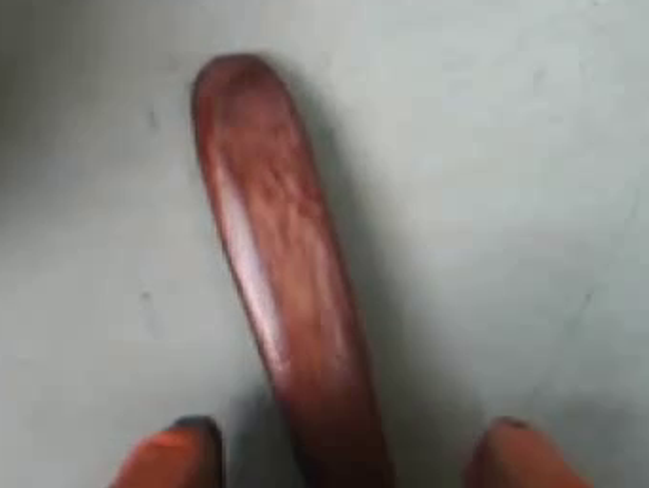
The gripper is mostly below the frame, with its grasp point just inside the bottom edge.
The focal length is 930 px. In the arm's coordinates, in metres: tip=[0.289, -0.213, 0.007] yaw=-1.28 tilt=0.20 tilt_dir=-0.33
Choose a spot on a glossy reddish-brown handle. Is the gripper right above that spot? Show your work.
Glossy reddish-brown handle: at (257, 160)
Spot straight below the gripper: (360, 486)
Gap right in the image ≈ -0.013 m
Gap up in the image ≈ 0.041 m
Image right, in the arm's axes = (cos(yaw), sin(yaw)) = (cos(-1.28), sin(-1.28)) = (0.287, -0.958)
Image up, in the arm's axes = (-sin(yaw), cos(yaw)) = (0.958, 0.287)
Move = gap right × image right + gap up × image up = -0.013 × (0.287, -0.958) + 0.041 × (0.958, 0.287) = (0.036, 0.024) m
New position = tip + move = (0.289, -0.213) + (0.036, 0.024) = (0.325, -0.189) m
Distance to move = √(0.036² + 0.024²) = 0.043 m
Lined up (within 0.02 m)? 0.043 ≥ 0.02, so no
